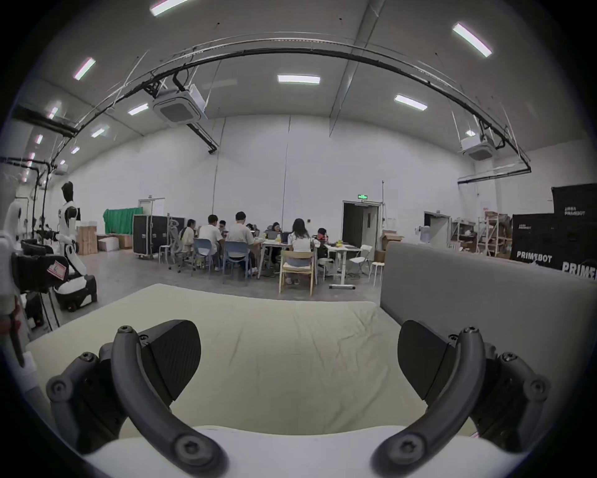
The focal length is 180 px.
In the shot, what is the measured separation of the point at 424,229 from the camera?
4007mm

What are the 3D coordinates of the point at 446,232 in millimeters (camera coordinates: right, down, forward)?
(7230, -322, 6645)

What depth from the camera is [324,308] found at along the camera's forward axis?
121.8cm

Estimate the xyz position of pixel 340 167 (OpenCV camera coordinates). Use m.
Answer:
(1.531, -2.613, 6.023)

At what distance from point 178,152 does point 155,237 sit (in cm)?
392.0

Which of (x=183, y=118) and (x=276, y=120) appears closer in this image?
(x=183, y=118)

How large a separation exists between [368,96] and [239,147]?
16.235ft

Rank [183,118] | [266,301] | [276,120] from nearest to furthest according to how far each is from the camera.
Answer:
[266,301], [183,118], [276,120]

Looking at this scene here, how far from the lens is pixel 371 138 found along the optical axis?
5.980 metres

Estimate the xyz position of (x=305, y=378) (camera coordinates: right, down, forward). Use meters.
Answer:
(0.029, 0.536, 0.546)

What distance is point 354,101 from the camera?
4.726m

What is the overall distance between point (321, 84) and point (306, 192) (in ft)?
12.204

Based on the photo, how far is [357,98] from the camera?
4.500m

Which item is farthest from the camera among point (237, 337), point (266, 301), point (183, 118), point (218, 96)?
point (218, 96)

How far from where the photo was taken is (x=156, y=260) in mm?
4124

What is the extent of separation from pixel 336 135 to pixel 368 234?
4.132 metres

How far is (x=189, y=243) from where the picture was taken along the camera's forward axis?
3504 millimetres

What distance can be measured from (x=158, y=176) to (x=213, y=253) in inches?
226.47

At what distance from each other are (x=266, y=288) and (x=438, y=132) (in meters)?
8.815

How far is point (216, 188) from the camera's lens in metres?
5.911

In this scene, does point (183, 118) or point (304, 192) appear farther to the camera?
point (304, 192)

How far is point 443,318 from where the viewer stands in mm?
566

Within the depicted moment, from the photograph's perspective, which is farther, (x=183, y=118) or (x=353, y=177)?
(x=353, y=177)
